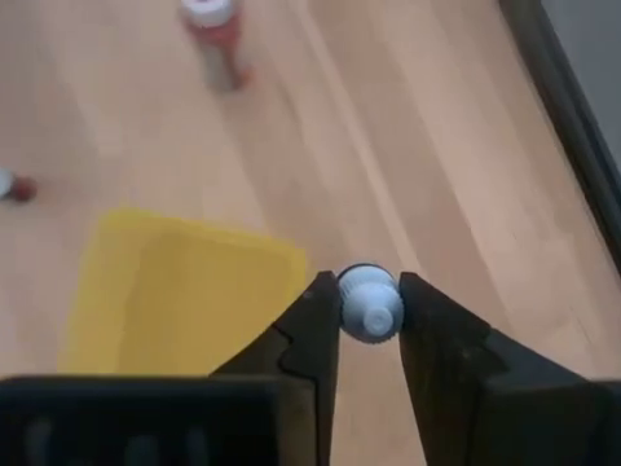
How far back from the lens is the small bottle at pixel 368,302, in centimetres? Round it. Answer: 9 centimetres.
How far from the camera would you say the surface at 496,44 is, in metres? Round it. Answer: 0.32 metres.
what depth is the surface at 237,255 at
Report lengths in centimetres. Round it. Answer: 30 centimetres.
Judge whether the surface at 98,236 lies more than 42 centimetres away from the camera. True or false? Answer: False.
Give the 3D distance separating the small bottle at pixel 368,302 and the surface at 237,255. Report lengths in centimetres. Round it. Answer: 22 centimetres.
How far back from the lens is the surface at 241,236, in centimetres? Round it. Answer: 31 centimetres.
